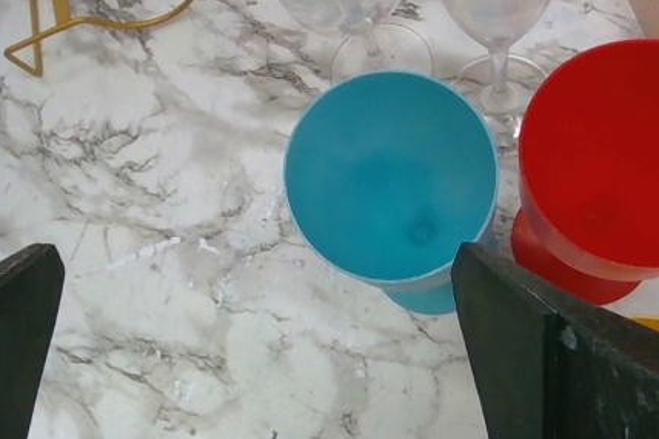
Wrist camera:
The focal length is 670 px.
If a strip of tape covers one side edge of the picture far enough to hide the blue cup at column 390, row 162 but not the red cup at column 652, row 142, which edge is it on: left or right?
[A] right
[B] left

B

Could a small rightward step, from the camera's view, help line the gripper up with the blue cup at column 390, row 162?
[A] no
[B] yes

B

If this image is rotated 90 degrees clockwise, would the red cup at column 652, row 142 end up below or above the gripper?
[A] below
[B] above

A

